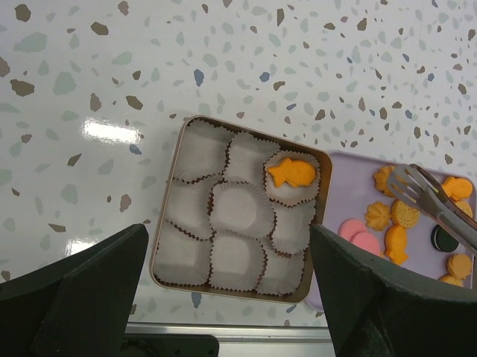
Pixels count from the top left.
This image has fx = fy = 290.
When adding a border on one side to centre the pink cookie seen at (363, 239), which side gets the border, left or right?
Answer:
right
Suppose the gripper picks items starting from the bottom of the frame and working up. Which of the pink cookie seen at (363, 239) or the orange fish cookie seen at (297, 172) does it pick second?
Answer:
the orange fish cookie
